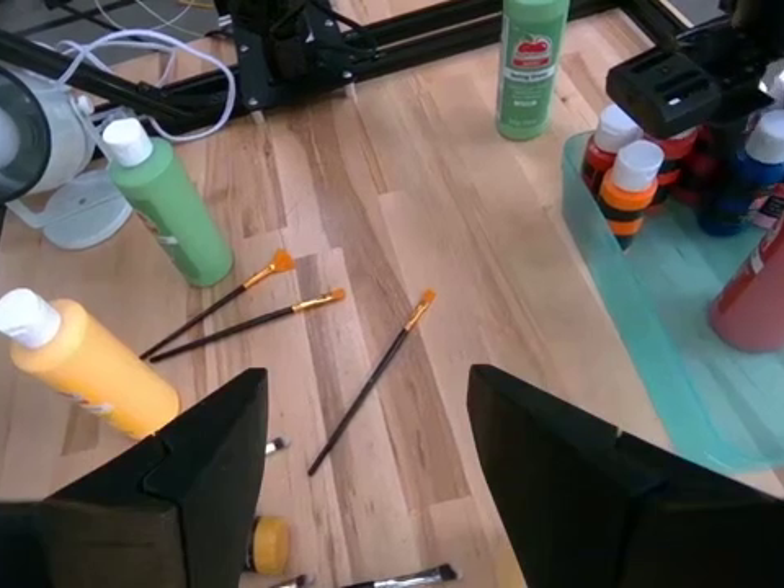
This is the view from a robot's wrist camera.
To switch this shot from landscape to portrait, suppose you rotate it a quarter turn to the right, clockwise. Would the pink bottle at (779,293) then sit below or above the small mustard-yellow paint bottle at (67,351)?
Below.
To line the pink bottle at (779,293) up vertically with the white cap at (25,317) in the picture, must the pink bottle at (779,293) slide to the right?
No.
Quick one, camera's view: which side of the small mustard-yellow paint bottle at (67,351) is farther from the gripper, left or right?
Left.
